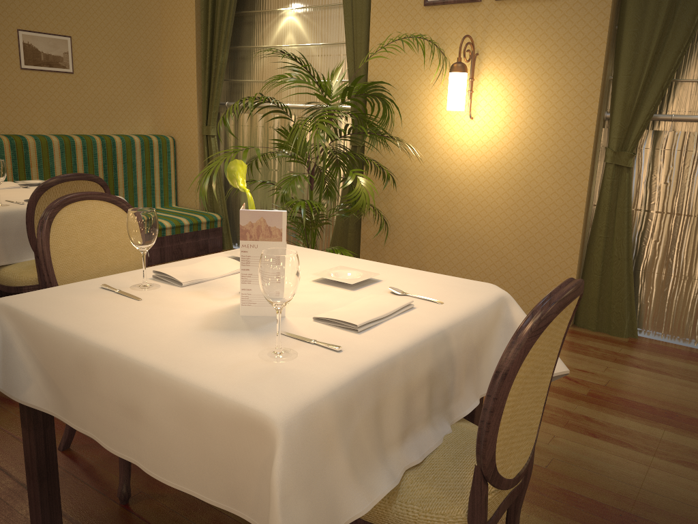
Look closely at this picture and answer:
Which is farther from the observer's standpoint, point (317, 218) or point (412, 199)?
point (412, 199)

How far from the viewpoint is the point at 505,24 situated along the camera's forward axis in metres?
3.81

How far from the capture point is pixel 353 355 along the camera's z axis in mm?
1321

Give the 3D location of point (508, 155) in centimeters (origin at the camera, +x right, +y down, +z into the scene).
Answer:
(104, -70, 394)

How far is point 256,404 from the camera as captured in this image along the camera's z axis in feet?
3.56

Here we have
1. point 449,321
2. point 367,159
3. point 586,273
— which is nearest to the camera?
point 449,321

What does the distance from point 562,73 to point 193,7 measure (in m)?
3.36

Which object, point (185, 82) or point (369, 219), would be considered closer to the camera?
point (369, 219)

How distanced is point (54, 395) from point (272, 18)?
4.40 m

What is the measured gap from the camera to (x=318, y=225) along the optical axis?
4.02 m

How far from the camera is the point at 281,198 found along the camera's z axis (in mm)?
3875

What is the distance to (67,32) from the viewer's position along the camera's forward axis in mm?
4942

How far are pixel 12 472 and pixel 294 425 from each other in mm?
1585

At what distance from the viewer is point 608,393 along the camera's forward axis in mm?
2948

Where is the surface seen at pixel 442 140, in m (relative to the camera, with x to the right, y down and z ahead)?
(0.65, -0.84, 4.19)

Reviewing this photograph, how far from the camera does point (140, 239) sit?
1692mm

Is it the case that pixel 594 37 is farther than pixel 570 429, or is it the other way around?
pixel 594 37

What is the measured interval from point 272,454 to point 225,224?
189 inches

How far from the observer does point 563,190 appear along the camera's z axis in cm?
377

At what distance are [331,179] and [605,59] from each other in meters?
2.06

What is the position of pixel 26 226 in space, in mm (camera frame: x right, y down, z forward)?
(-1474, -161, 2767)

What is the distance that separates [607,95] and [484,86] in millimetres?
749

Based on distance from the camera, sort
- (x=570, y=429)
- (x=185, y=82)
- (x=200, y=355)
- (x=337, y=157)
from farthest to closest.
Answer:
(x=185, y=82), (x=337, y=157), (x=570, y=429), (x=200, y=355)
